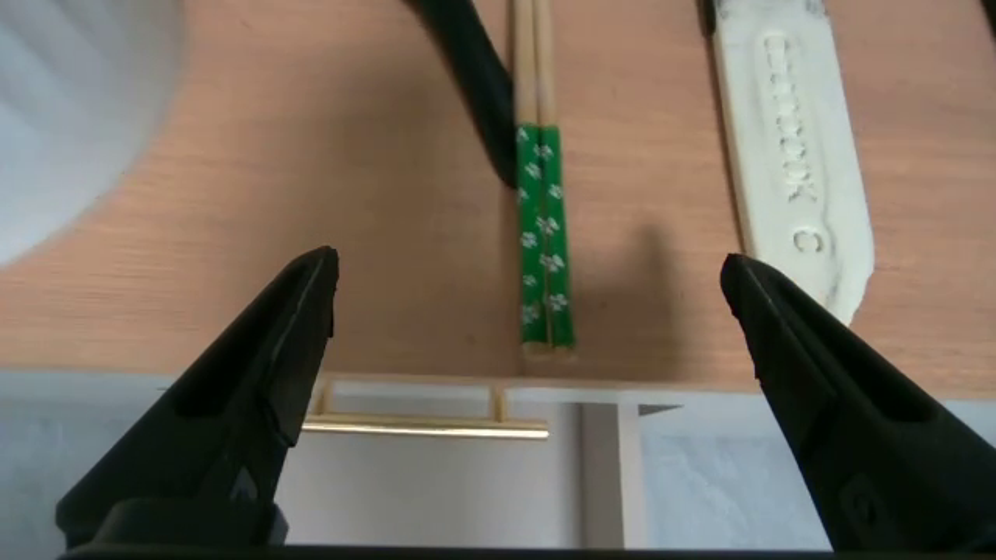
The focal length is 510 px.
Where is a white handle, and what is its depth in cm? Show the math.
Position in the image: (794, 140)
Edge pixels: (732, 171), (855, 149)
Size in the image = sqrt((855 - 732)^2 + (171 - 149)^2) = 125 px
True size: about 4.8 cm
Distance from the camera = focal length * true size / size in the image = 510 * 4.8 / 125 = 19.6 cm
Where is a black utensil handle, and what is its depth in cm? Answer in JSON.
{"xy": [466, 70], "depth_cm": 18.9}
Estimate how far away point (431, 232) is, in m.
0.176
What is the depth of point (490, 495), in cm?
52.0
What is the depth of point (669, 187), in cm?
18.8
